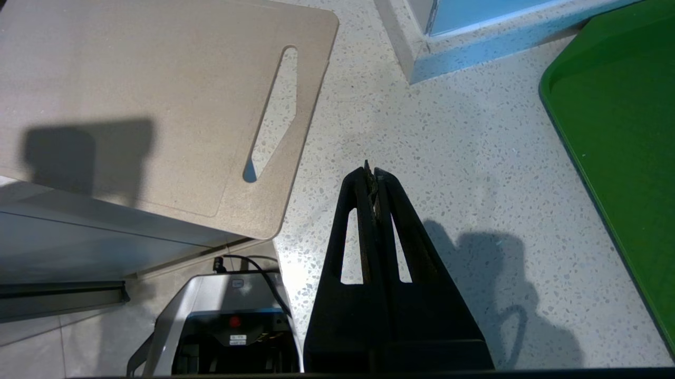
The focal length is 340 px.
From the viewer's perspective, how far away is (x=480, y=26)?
28.4cm

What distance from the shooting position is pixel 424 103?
315 mm

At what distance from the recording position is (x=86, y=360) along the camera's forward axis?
102.8cm

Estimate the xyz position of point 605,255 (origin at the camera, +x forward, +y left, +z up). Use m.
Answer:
(0.275, -0.219, -0.053)

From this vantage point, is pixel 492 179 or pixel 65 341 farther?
pixel 65 341

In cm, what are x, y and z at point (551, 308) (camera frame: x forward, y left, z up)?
(26.8, -17.0, -9.4)

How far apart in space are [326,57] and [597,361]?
0.34 m

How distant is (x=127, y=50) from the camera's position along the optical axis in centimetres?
33.1

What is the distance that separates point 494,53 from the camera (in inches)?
12.22

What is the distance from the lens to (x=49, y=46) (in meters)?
0.33

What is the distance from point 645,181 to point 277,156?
317mm

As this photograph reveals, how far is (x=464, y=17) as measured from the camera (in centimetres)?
27.2

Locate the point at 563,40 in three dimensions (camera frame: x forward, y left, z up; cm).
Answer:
(31.7, -21.3, 14.2)

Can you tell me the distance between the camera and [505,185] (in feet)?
0.96

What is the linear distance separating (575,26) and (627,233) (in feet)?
0.61

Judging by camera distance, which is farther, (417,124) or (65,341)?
(65,341)

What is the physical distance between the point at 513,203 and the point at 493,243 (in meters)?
0.04

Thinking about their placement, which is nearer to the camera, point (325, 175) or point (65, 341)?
point (325, 175)

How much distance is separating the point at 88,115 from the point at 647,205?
0.49 metres

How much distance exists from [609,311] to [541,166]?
0.414 ft

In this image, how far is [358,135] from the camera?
312mm
